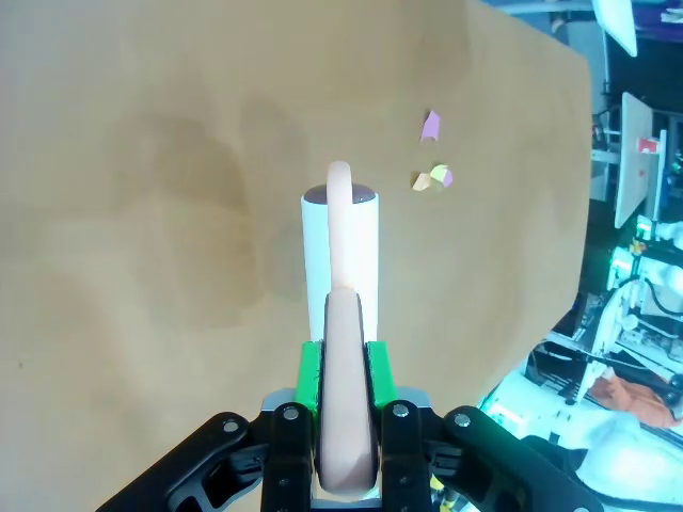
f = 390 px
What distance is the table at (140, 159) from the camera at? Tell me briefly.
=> Close to 205mm.
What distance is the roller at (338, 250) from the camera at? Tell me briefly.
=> Close to 181mm.
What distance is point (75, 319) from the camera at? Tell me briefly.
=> Close to 197mm.
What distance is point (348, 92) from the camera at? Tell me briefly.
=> Close to 287mm.
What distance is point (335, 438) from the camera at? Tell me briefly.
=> Close to 108mm.
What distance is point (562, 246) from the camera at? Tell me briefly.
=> Close to 689mm.
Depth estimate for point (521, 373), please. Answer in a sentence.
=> It's roughly 877mm from the lens.
